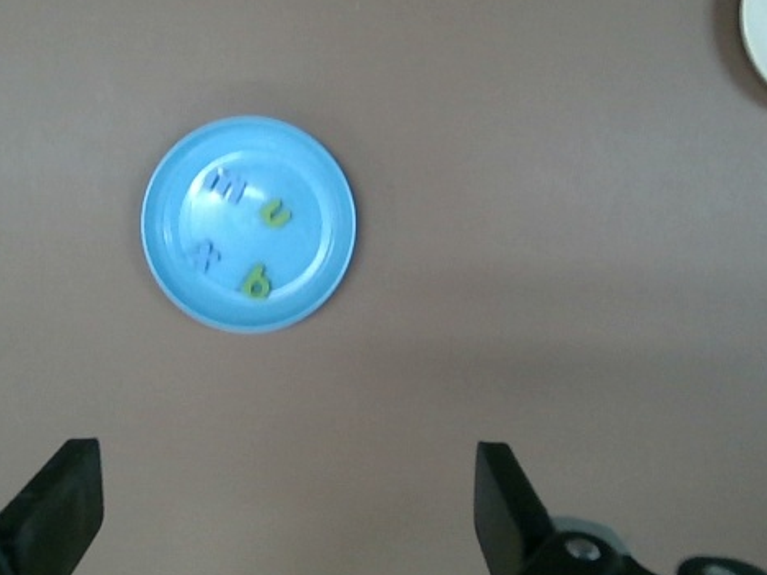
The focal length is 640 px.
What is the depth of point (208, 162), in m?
0.607
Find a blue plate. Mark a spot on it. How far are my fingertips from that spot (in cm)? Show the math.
Where the fingertips would meet: pixel (288, 478), depth ≈ 16.4 cm
Blue plate: pixel (248, 215), depth ≈ 61.1 cm
Ahead = object depth - fingertip depth = 61.1 - 16.4 = 44.7 cm
Right of the fingertips ≈ -6.6 cm
Down from the fingertips ≈ -8.4 cm
Straight-line distance = sqrt(ahead^2 + right^2 + down^2) = sqrt(44.7^2 + (-6.6)^2 + (-8.4)^2) = 46.0 cm
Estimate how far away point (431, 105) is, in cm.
61.8
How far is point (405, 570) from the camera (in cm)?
63.9
